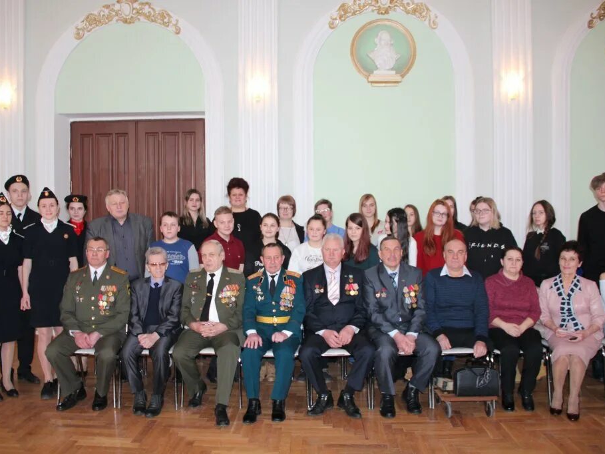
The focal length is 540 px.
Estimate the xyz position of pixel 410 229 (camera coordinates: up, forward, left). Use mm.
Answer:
(-23, 5532, -1095)

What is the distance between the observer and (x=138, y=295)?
4112mm

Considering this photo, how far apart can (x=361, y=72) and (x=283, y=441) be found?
423cm

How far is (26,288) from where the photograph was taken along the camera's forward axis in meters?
4.32

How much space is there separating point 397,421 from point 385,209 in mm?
2957

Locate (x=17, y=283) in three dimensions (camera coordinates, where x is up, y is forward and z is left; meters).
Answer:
(-0.45, 4.32, 2.28)

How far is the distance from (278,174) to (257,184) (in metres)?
0.26

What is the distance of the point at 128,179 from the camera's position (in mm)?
6514

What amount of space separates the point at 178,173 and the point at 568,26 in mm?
4695

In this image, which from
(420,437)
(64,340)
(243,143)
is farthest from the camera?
(243,143)

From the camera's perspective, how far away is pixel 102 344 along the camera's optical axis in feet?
12.9

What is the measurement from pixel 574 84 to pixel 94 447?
587 cm

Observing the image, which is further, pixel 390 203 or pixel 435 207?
pixel 390 203

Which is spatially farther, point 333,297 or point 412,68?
point 412,68

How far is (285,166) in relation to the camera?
614cm

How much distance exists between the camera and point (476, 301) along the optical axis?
409 centimetres

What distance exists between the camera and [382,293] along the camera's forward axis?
161 inches

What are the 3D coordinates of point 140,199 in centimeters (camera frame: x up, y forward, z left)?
(33, 650, 195)

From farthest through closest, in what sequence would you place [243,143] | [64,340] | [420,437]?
[243,143] > [64,340] > [420,437]

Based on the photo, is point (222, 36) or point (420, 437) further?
point (222, 36)

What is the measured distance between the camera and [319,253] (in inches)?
177

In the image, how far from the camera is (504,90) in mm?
5973

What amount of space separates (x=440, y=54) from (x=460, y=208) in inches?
68.1
